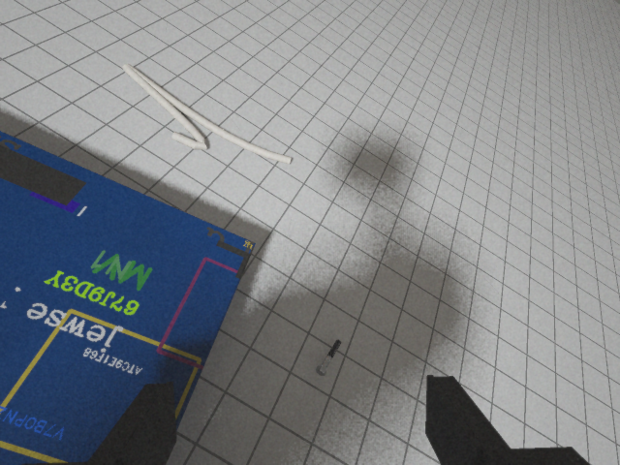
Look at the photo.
The tool-frame vertical offset from the gripper line to the spot at (339, 270) comes out to 2.2 centimeters up.
Reaching the spot at (59, 356) means the fingers travel 8.1 centimeters to the left, 1.5 centimeters up and 0.7 centimeters forward.
In my own camera frame, to point at the spot at (93, 90) I have to go up.
I need to move sideways to line up with the bolt, and the move is 1.3 centimeters to the right.
